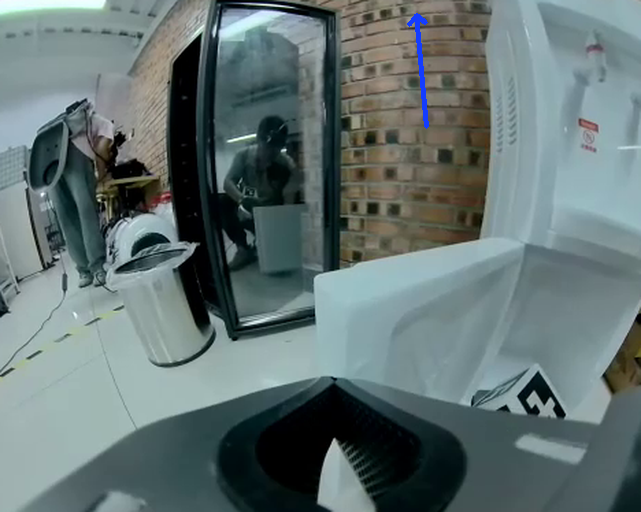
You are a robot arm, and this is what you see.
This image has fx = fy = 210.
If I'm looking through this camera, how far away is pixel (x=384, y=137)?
622 millimetres.
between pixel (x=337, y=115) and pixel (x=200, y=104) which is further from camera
It would be pixel (x=337, y=115).
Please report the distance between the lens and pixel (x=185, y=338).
About 526 millimetres from the camera.
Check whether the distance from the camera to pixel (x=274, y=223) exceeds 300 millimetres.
yep
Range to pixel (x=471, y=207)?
535 millimetres or so.
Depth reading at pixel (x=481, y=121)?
Its depth is about 451 millimetres.
